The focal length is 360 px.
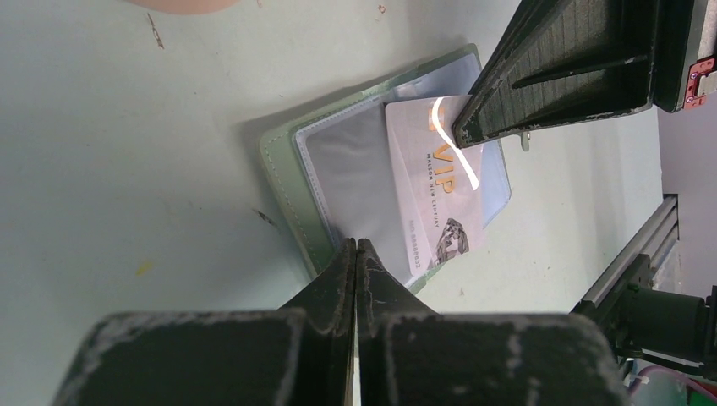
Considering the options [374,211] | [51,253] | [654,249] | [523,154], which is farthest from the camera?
[654,249]

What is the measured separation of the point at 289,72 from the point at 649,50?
0.461 feet

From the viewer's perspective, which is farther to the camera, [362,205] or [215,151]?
[362,205]

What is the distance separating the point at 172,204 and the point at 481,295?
0.189 m

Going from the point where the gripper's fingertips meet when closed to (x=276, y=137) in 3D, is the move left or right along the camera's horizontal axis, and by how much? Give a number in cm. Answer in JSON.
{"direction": "left", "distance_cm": 3.1}

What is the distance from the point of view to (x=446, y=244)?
196 millimetres

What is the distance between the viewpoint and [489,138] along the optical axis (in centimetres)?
17.9

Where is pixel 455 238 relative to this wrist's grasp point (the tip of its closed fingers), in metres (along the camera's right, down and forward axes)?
(0.054, 0.001, 0.050)

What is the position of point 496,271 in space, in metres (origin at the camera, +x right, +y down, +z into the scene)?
(0.092, 0.045, 0.243)

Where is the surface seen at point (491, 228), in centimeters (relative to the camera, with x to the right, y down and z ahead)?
(8.6, 1.6, 23.9)

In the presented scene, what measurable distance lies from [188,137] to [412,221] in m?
0.107

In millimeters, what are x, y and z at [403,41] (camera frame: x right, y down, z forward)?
(22, -83, 184)

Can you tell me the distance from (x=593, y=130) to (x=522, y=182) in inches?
6.01

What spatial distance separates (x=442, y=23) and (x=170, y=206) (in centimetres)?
17.2

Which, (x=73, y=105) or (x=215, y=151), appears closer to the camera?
(x=73, y=105)

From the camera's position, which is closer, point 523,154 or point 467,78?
point 467,78

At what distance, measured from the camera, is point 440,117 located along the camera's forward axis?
17.9 cm

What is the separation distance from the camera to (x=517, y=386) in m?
0.030

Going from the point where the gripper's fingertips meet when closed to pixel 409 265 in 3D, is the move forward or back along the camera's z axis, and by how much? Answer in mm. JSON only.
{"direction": "forward", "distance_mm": 33}

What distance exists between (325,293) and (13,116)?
9.3 cm

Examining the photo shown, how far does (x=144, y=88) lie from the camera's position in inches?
4.41

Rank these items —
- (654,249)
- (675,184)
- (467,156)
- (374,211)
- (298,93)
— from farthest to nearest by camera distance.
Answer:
(675,184)
(654,249)
(467,156)
(374,211)
(298,93)

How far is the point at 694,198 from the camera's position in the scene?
0.566 metres

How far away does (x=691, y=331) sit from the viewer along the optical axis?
0.334 metres

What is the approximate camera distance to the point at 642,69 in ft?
0.482

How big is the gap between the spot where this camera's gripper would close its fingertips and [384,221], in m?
0.027

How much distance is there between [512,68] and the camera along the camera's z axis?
0.158 m
